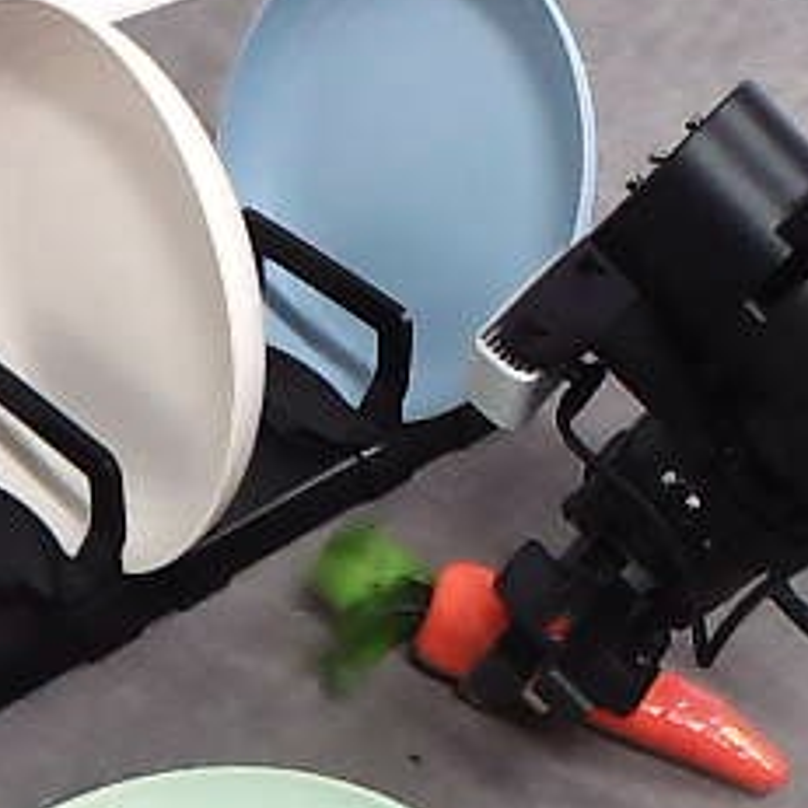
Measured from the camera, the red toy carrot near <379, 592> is 57 centimetres away.
